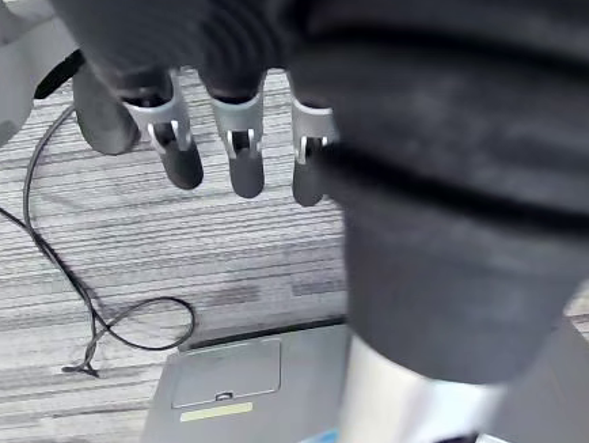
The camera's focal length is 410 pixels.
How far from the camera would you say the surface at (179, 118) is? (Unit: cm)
In this image, the depth of the surface at (179, 118) is roughly 13.6 cm.
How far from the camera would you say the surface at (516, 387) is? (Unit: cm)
In this image, the depth of the surface at (516, 387) is roughly 40.5 cm.
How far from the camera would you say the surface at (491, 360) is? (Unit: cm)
In this image, the depth of the surface at (491, 360) is roughly 6.4 cm.
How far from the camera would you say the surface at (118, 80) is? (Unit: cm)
In this image, the depth of the surface at (118, 80) is roughly 10.1 cm.
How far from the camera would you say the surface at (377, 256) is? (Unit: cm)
In this image, the depth of the surface at (377, 256) is roughly 6.0 cm.
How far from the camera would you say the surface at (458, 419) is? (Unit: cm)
In this image, the depth of the surface at (458, 419) is roughly 7.6 cm.
